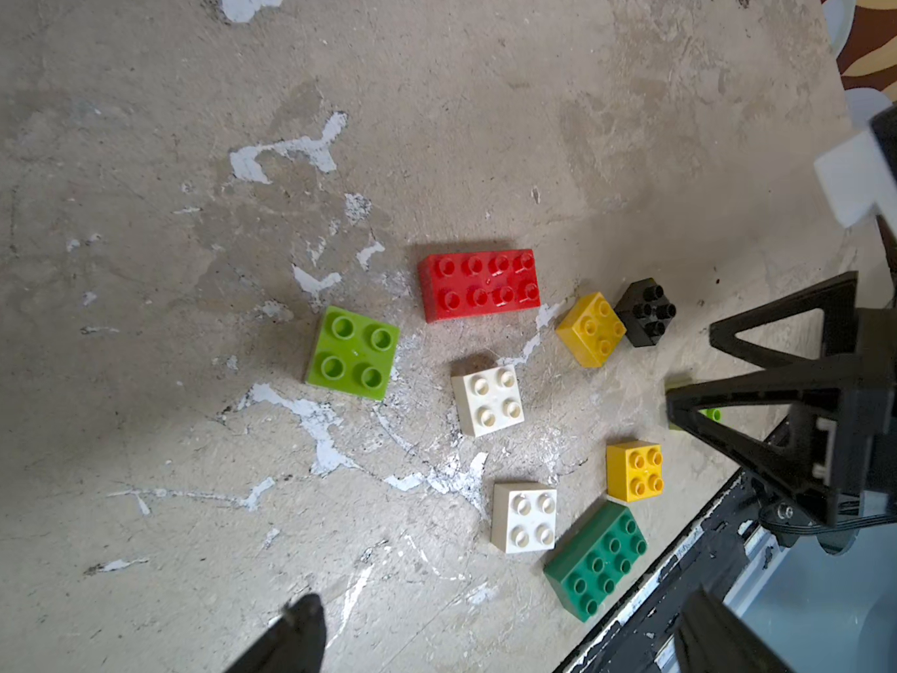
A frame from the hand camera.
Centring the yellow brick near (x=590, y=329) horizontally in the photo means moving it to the left.
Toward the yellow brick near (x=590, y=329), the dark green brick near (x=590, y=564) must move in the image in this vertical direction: up.
